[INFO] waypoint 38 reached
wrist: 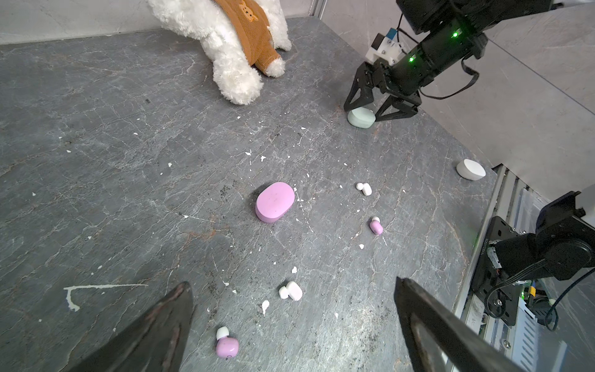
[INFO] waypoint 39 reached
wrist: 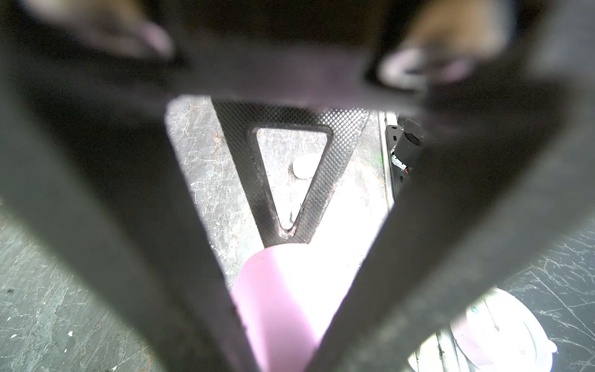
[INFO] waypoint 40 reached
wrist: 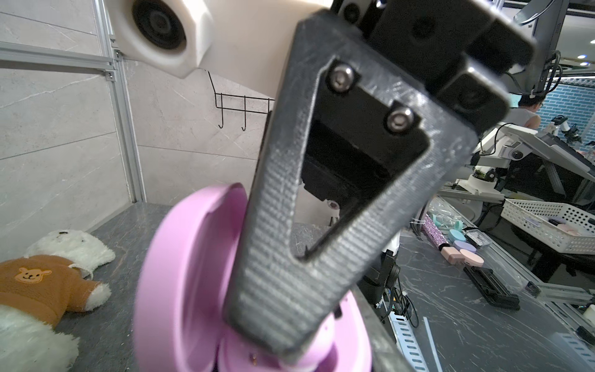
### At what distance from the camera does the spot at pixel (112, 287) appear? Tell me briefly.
About 17.6 in.

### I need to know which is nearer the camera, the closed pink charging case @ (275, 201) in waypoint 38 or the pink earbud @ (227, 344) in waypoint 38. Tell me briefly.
the pink earbud

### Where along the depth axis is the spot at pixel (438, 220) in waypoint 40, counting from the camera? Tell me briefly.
Roughly 32.5 in.

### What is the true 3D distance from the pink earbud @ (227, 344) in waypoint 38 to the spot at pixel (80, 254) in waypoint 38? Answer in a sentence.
The distance is about 6.9 in.

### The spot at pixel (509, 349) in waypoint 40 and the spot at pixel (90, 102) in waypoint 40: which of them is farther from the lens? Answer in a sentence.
That's the spot at pixel (90, 102) in waypoint 40.

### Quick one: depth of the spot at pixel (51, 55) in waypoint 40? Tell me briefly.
Approximately 18.5 in.

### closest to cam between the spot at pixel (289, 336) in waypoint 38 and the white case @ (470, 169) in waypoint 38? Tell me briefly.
Should be the spot at pixel (289, 336) in waypoint 38.

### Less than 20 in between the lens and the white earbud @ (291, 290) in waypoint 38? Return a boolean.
True

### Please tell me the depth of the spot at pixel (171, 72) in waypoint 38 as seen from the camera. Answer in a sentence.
The depth is 15.0 in.

